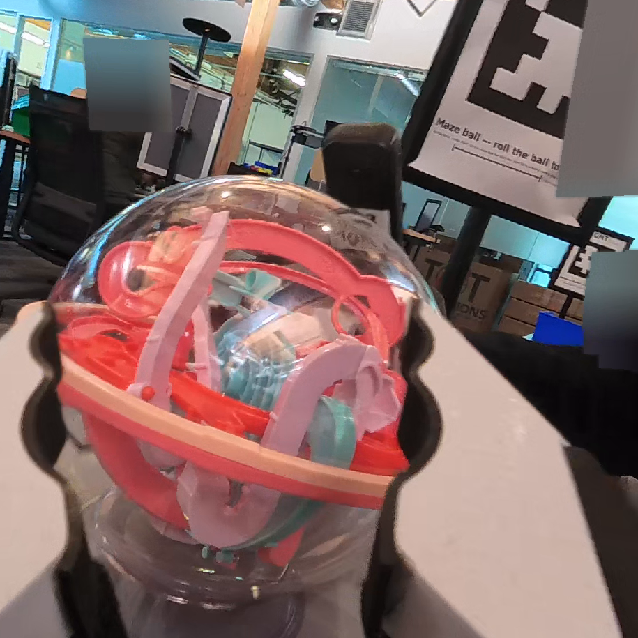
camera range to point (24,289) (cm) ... 278.8
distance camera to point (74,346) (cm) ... 13.8
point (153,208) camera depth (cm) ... 17.3
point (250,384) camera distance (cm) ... 14.5
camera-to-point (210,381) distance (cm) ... 14.2
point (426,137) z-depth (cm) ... 60.6
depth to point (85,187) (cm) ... 218.7
